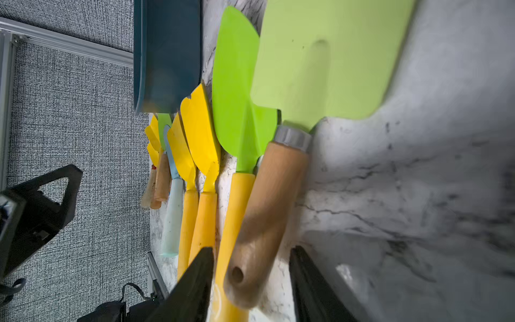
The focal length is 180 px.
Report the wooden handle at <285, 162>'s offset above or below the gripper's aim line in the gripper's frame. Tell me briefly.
Move the gripper 4.7 cm up.
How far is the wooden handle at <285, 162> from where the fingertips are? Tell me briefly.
Around 5.1 cm, I'd say.
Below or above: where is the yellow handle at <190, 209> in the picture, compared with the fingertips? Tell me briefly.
The yellow handle at <190, 209> appears above the fingertips in the picture.
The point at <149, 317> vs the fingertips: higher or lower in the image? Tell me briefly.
In the image, the point at <149, 317> appears lower than the fingertips.
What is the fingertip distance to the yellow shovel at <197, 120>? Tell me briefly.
14.2 cm away.
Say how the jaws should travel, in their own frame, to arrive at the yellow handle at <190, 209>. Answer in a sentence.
It's 7.7 cm left, 6.9 cm down and 11.2 cm forward in the gripper's frame.
